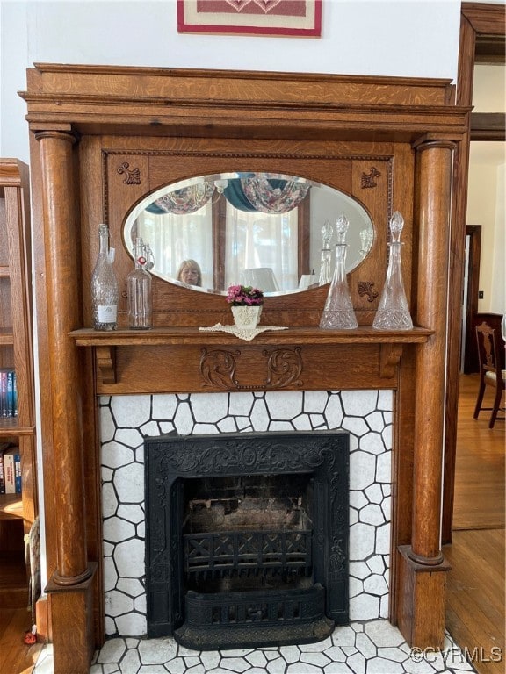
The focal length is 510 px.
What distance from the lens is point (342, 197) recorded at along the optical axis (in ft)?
6.07

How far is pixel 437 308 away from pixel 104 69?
4.54ft

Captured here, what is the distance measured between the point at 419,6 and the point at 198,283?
1297 mm

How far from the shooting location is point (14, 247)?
1929 millimetres

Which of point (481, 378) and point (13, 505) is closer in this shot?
point (13, 505)

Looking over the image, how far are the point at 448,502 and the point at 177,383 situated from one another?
1688 millimetres

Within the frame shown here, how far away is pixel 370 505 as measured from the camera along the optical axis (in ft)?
6.48

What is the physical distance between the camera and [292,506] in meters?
2.07

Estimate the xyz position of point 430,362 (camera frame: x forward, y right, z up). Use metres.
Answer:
(1.82, 0.63, -0.09)

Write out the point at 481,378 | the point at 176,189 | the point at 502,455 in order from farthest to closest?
the point at 481,378
the point at 502,455
the point at 176,189

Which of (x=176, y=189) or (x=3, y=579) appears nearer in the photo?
(x=176, y=189)

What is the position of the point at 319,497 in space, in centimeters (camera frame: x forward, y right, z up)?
(195, 25, -62)

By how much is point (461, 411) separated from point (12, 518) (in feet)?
14.3

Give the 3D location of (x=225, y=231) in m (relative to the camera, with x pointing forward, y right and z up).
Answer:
(1.83, -0.10, 0.38)

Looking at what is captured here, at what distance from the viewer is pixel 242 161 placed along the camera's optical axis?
1.81 metres

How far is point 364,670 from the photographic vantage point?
176 cm

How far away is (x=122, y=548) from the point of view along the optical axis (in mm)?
1896

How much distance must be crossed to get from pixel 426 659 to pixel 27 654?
4.78 feet

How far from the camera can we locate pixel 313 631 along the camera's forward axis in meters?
1.91

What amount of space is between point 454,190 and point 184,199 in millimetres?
1472

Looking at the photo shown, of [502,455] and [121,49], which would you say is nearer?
[121,49]

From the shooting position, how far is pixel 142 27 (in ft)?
5.89

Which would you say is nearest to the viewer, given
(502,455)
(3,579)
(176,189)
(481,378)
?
(176,189)
